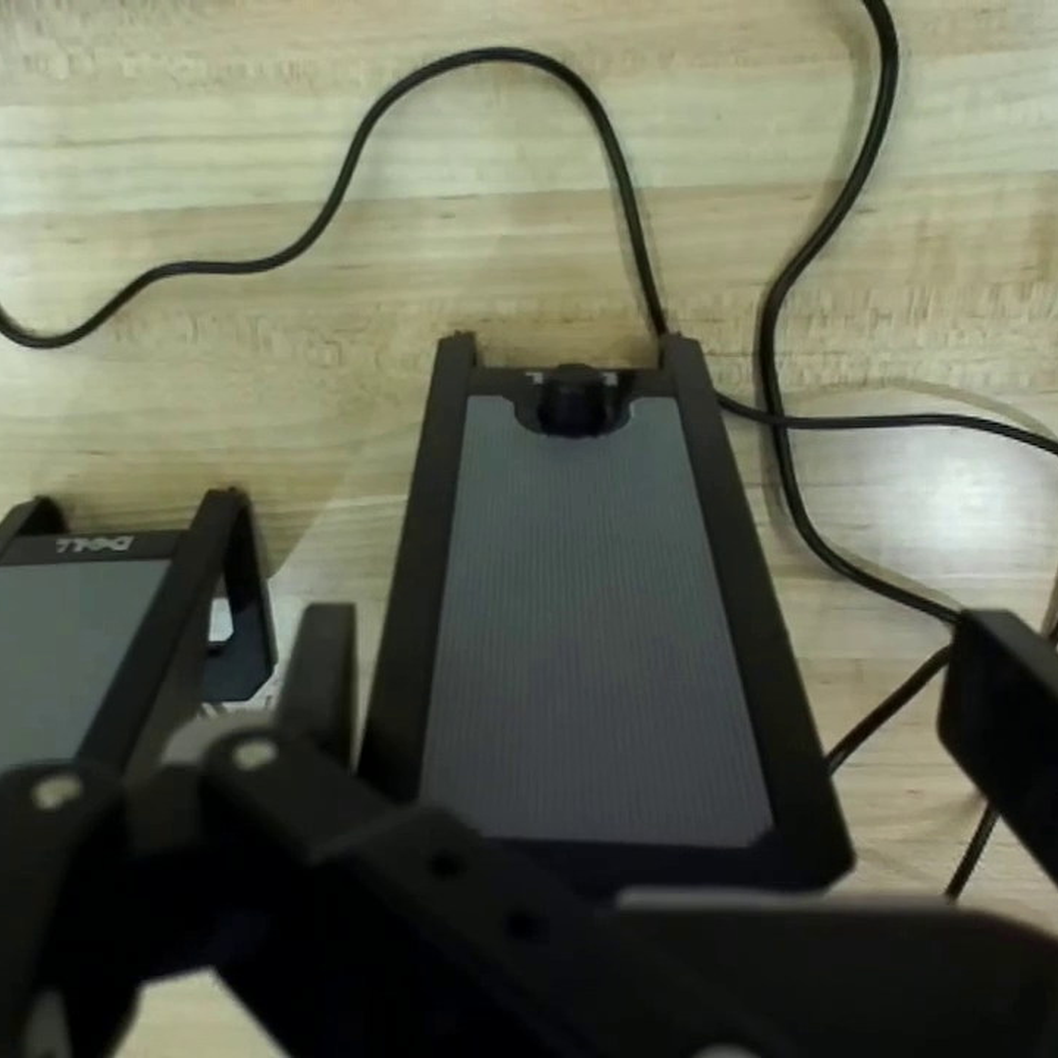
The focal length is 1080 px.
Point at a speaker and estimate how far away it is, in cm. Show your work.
Location: (588, 616)
Edge pixels: (388, 614), (782, 617)
Apparent size = √((782 − 388)² + (617 − 614)²) = 394 px
True size ≈ 6.3 cm
Depth = focal length × true size ÷ apparent size = 1080 × 6.3 ÷ 394 = 17.3 cm
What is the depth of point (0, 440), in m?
0.30
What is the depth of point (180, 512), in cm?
30.8
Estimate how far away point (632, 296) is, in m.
0.28
